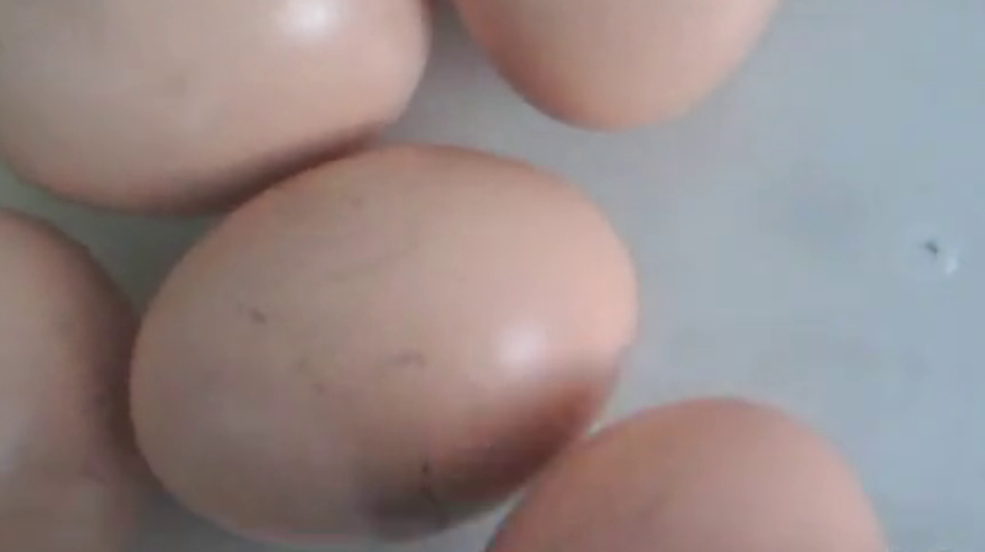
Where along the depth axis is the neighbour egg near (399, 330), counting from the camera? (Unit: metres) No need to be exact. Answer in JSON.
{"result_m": 0.11}
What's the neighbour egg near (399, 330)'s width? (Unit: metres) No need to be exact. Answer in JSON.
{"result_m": 0.05}
